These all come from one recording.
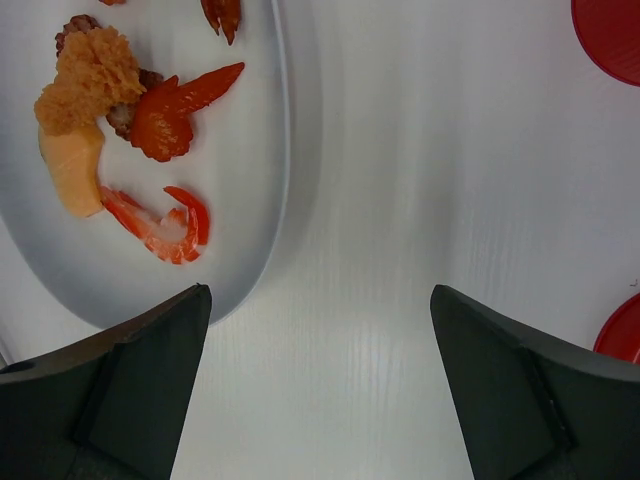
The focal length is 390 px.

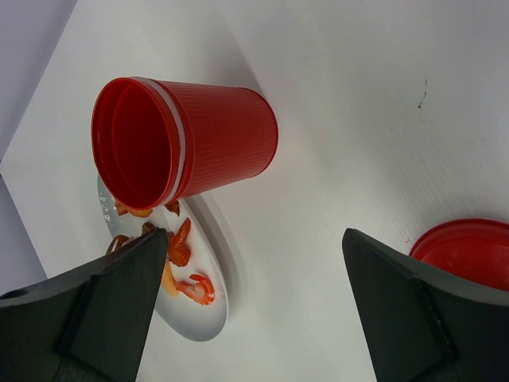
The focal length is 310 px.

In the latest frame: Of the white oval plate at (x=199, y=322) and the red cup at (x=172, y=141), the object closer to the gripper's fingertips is the red cup.
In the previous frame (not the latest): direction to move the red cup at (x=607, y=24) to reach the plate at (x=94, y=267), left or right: left
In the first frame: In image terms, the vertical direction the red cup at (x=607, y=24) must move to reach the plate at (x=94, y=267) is down.
